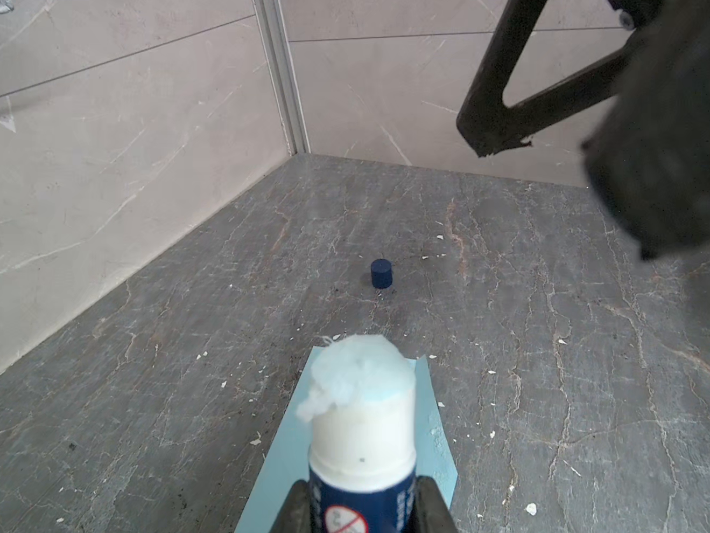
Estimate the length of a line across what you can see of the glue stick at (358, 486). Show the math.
Actual size: about 2.1 cm
Opposite edges: (310, 487), (414, 486)
Size in pixels = sqrt((414 - 310)^2 + (487 - 486)^2) = 104 px
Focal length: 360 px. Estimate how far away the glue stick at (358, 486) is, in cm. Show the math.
Distance = focal length * actual size / size in pixels = 360 * 2.1 / 104 = 7.3 cm
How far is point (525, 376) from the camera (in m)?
0.332
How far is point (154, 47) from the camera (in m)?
0.515
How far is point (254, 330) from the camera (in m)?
0.415
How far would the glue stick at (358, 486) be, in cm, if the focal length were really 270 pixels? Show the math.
Distance = focal length * actual size / size in pixels = 270 * 2.1 / 104 = 5.5 cm
